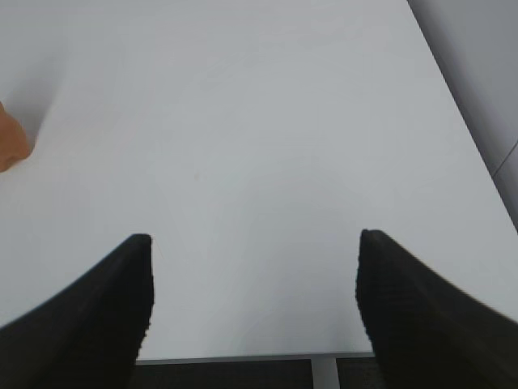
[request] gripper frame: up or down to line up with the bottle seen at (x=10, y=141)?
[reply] Down.
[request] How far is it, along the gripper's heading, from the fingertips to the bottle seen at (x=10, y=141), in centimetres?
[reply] Roughly 30.5 cm.
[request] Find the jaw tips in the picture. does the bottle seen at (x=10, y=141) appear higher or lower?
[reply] Higher.
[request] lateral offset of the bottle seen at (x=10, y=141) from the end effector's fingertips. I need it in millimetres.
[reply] Left: 253 mm.
